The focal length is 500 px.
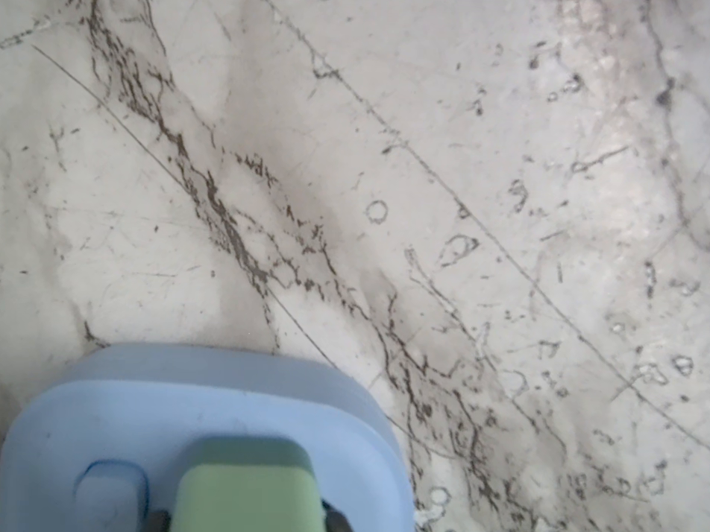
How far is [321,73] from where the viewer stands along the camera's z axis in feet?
0.419

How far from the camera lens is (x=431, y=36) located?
13.0 centimetres

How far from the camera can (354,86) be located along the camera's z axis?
5.09 inches

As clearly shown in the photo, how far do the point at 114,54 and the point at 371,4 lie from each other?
0.219ft

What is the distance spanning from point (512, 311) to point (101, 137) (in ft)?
0.381

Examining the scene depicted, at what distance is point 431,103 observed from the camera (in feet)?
0.434

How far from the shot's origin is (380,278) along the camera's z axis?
0.137m

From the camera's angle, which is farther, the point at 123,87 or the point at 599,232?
the point at 599,232

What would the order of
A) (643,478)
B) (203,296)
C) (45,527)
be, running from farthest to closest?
(643,478)
(203,296)
(45,527)

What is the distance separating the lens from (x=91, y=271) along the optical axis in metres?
0.127

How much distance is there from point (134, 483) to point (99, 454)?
1.0cm

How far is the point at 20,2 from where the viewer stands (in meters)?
0.115

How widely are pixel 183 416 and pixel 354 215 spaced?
6.4 cm

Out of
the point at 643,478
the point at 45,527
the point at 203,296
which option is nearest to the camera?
the point at 45,527

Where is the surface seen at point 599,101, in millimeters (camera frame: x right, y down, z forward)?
(56, -38, 137)

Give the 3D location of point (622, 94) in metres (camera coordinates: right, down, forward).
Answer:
(0.061, -0.039, 0.137)

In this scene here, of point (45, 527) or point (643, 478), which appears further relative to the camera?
point (643, 478)

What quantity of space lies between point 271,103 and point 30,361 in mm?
97

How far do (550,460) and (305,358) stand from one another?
0.069 meters

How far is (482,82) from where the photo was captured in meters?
0.133

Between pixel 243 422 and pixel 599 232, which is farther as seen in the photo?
pixel 599 232

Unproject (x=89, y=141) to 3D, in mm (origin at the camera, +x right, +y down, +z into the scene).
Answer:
(-72, -31, 122)

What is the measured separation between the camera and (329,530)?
0.297 feet
